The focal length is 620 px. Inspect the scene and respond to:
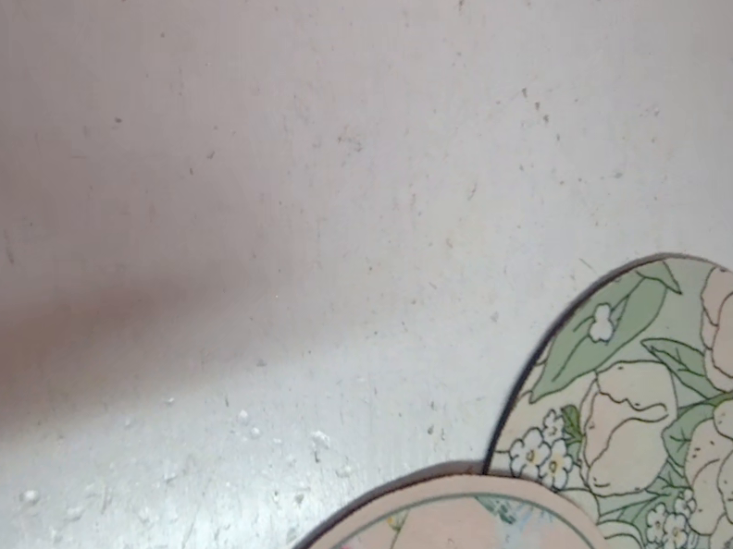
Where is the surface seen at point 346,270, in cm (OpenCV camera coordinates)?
(-0.7, -0.1, 16.6)

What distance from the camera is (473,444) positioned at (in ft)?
0.645

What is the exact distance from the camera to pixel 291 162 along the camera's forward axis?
0.509 feet

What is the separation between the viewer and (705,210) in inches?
9.84

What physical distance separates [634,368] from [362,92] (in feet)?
0.443

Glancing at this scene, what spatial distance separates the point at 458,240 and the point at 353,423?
5.8 centimetres

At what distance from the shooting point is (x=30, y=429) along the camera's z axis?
0.406ft

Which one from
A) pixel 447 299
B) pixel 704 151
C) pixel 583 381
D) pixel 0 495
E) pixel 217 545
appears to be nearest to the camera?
pixel 0 495

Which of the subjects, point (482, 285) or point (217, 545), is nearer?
point (217, 545)

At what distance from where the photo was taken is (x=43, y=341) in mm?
124

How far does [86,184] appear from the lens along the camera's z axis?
12.7 cm

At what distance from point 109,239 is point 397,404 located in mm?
91

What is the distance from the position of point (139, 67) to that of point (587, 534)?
19.7 cm

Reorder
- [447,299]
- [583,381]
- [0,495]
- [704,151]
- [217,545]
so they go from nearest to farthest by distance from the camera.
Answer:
[0,495], [217,545], [447,299], [583,381], [704,151]

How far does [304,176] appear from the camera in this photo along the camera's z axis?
0.516ft

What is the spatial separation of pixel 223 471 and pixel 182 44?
9.7 centimetres

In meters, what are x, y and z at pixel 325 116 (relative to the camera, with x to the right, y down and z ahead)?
(-0.012, -0.038, 0.160)

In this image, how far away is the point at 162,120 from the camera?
0.136 m

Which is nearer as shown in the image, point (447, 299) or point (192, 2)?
point (192, 2)

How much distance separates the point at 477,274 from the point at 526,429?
0.166 feet

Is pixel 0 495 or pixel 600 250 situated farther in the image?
pixel 600 250

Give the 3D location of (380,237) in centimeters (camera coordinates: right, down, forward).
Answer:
(0.2, -1.0, 17.2)

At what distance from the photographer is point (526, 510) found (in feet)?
0.682
